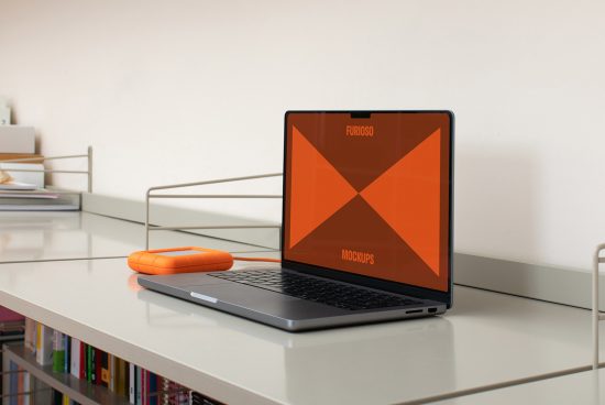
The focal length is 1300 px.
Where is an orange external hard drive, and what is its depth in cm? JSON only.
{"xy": [179, 261], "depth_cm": 161.5}
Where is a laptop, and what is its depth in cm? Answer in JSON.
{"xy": [349, 226], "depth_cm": 156.2}
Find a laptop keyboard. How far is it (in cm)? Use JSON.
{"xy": [316, 289], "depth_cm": 149.3}
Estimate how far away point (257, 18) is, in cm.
210.0
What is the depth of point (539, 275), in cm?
154.5
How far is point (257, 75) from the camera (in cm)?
209.7
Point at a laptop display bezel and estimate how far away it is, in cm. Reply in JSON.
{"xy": [360, 277], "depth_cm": 153.5}
